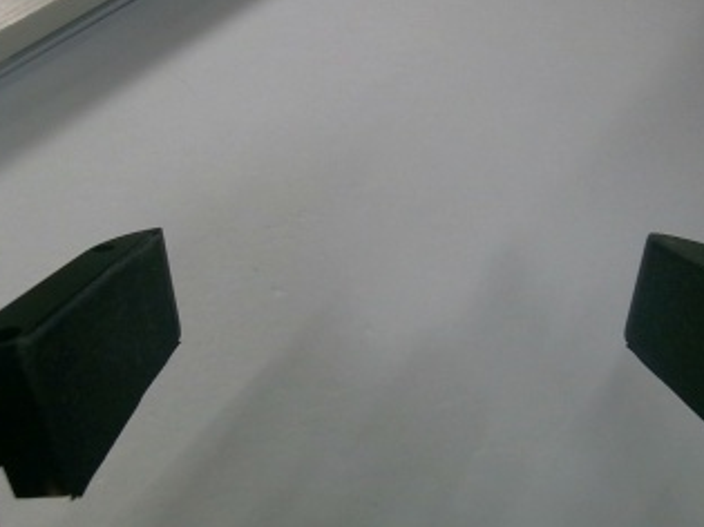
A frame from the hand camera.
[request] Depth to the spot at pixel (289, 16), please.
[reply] About 20 cm
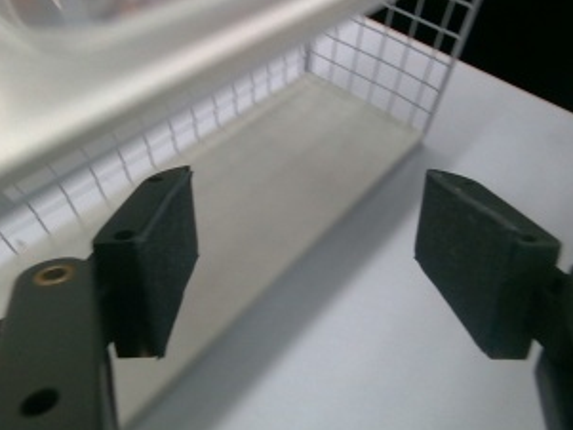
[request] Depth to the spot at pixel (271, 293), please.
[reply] About 31 cm
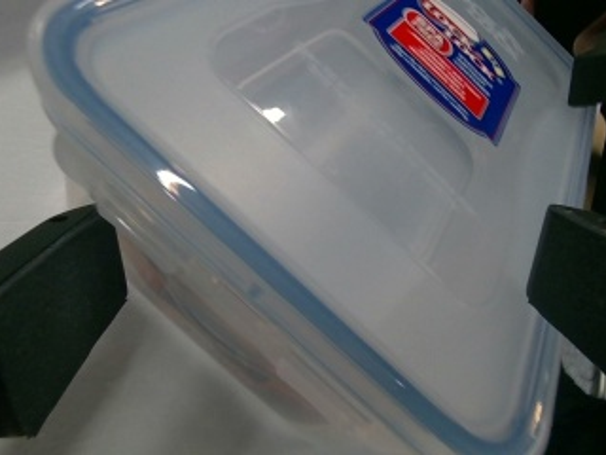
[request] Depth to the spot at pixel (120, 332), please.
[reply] About 11 cm
